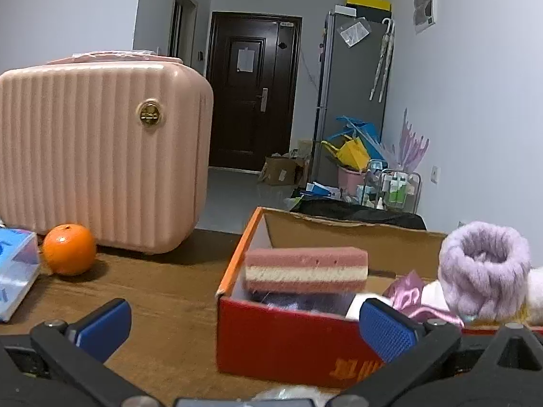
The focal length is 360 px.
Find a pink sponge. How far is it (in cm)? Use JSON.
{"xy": [276, 270], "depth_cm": 28.3}
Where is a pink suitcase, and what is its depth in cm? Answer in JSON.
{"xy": [100, 140], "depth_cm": 38.8}
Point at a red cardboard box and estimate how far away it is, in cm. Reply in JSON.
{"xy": [262, 341], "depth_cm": 24.0}
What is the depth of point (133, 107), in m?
0.375
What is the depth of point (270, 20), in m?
4.222
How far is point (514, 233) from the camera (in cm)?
25.1
